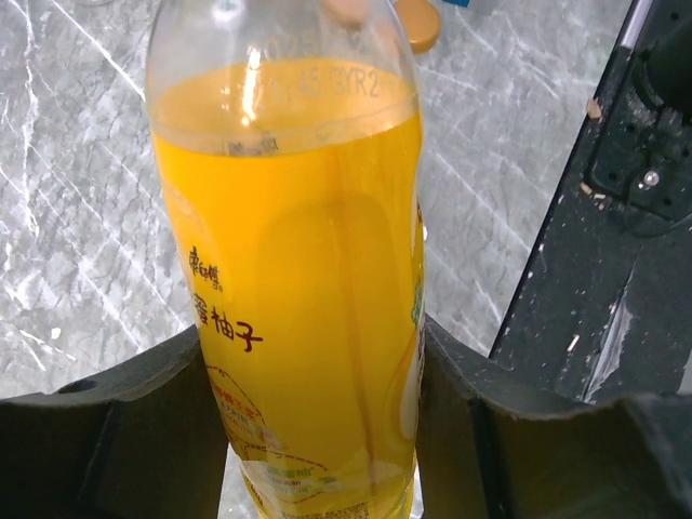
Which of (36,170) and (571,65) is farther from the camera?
(571,65)

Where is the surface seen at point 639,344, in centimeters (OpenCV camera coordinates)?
(19.1, 5.3, 27.1)

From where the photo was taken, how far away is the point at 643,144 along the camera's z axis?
29.0 centimetres

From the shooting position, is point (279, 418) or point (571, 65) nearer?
point (279, 418)

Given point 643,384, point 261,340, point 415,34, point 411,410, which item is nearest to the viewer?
point 261,340

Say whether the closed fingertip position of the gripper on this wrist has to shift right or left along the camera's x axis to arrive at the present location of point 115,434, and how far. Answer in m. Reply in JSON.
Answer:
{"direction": "left", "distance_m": 0.028}

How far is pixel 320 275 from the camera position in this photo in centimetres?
6.6

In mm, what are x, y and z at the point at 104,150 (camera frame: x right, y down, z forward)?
(-165, -77, 288)

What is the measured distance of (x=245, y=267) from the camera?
0.215ft

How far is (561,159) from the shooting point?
298mm

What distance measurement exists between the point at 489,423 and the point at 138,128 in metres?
0.306

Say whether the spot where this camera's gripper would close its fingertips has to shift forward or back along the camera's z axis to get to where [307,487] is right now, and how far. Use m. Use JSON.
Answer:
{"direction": "back", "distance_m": 0.052}

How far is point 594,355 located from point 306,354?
0.863 feet

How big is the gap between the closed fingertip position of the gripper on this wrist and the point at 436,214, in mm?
162

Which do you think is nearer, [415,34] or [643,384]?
[643,384]

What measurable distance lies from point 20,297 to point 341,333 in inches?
11.25

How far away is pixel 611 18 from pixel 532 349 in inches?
10.28

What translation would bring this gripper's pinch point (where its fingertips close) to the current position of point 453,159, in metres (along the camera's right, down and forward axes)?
(0.082, -0.089, 0.146)

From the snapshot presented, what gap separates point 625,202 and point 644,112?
68 millimetres

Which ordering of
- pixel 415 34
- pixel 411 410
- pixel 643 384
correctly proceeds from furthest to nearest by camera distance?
pixel 415 34, pixel 643 384, pixel 411 410

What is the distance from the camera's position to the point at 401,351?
0.274 feet

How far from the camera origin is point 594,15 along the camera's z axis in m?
0.320

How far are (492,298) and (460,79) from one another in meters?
0.160

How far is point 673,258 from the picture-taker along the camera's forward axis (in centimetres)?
28.2

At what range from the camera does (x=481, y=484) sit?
0.065 metres

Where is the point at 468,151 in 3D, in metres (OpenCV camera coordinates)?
(0.087, -0.077, 0.296)

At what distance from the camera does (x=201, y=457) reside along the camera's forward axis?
0.099 m
